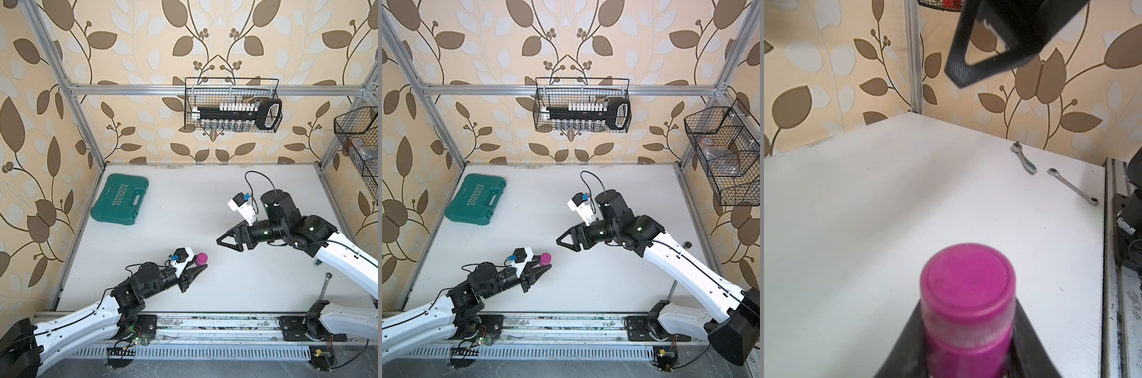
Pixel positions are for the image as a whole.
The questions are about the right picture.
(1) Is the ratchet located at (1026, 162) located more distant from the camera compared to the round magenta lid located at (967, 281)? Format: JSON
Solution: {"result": true}
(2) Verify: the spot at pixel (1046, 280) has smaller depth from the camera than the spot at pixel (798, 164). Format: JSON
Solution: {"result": true}
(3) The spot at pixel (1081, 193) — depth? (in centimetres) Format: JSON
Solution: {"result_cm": 43.7}
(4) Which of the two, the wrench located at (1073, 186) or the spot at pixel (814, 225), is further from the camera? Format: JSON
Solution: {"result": "wrench located at (1073, 186)"}
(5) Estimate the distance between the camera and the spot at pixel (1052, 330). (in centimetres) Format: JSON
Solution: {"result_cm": 23.2}
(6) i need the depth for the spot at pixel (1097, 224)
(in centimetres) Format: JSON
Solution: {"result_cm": 36.7}
